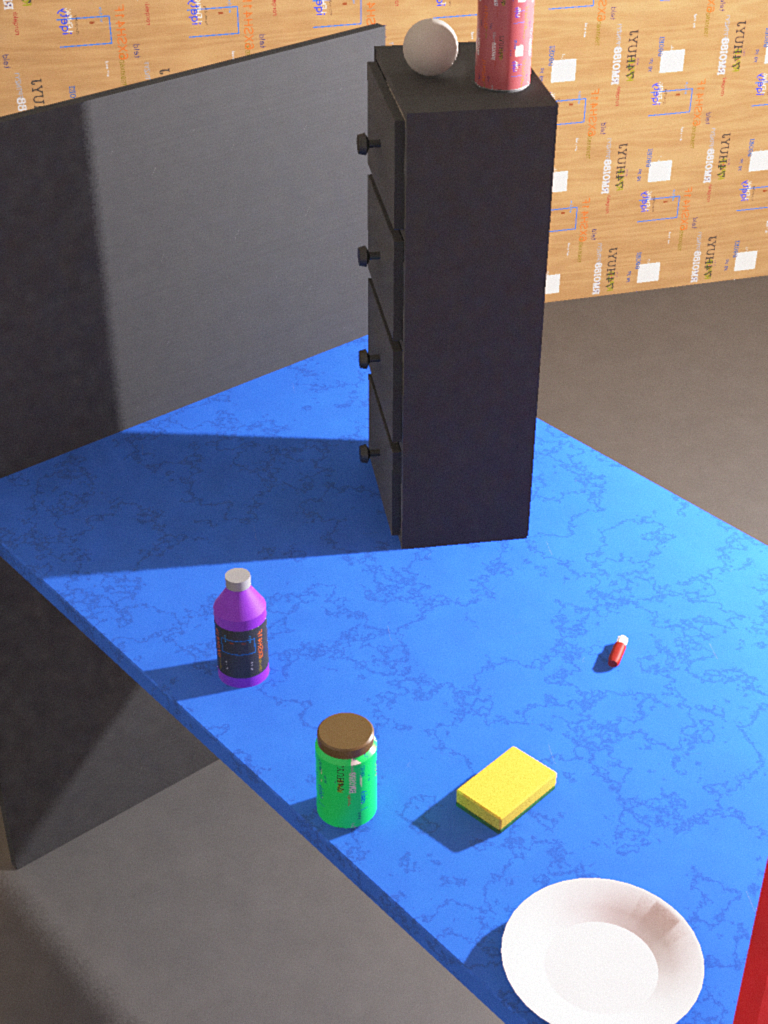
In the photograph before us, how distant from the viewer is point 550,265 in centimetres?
436.7

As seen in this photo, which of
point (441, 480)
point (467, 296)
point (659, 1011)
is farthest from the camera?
point (441, 480)

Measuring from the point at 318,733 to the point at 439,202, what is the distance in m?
0.651

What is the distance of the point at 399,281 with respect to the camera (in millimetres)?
1875

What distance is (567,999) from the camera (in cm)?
146.6

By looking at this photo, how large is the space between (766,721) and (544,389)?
89.84 inches

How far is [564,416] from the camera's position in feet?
12.776

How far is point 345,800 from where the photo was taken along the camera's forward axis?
5.330ft

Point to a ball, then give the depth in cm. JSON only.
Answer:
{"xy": [430, 47], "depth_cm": 180.1}

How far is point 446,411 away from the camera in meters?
1.972

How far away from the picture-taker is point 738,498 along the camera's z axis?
358.4cm

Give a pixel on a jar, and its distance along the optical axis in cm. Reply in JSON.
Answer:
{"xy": [346, 770], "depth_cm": 160.0}

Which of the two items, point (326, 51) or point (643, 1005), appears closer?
point (643, 1005)

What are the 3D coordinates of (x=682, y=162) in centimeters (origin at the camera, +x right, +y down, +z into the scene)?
(84.8, -99.3, 429.5)

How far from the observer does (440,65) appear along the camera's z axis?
181.7cm

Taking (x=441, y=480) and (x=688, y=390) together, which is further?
(x=688, y=390)

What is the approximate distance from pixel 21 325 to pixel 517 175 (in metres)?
0.764

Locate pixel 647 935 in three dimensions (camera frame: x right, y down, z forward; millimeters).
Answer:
(266, 428, 1528)

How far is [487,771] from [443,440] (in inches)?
19.34
